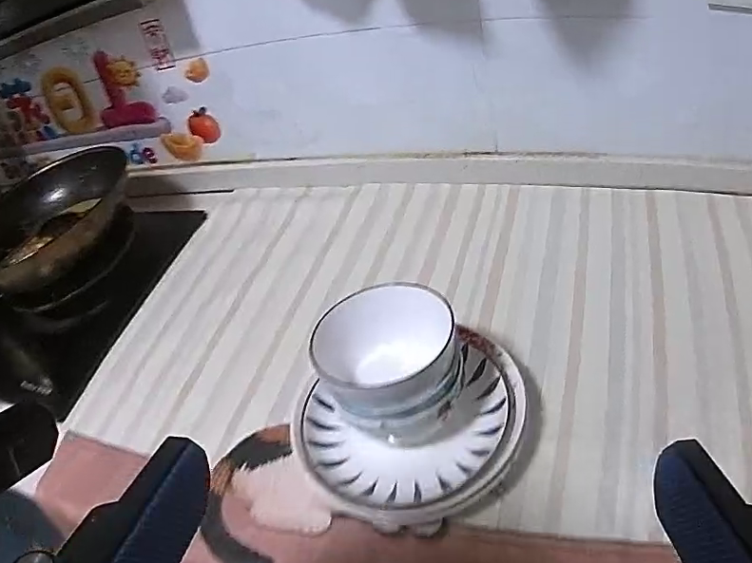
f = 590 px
Hey, which is nearer the camera, the striped cloth near (642,307) or the bowl near (383,354)?
A: the striped cloth B: the bowl
Answer: B
How far from the camera would you say the pan near (45,204) is?
A: 81.7 cm B: 162.8 cm
Answer: A
What's the bowl near (383,354)'s width?
A: 11.6 cm B: 8.1 cm
Answer: A
